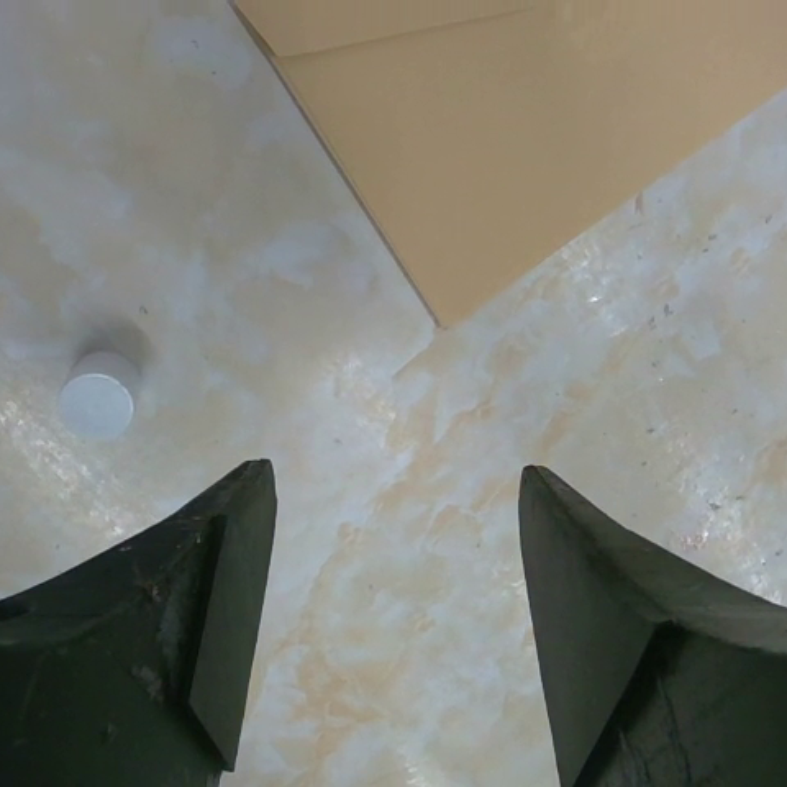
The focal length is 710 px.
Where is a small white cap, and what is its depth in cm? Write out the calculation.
Pixel: (102, 384)
Opposite edges: (92, 436), (104, 353)
Span in pixels = sqrt((104 - 92)^2 + (436 - 353)^2) = 84 px
Actual span: about 2.4 cm
Depth = focal length * actual span / span in pixels = 710 * 2.4 / 84 = 20.3 cm
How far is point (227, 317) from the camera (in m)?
0.21
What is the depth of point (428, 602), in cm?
26.3
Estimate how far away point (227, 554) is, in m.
0.11
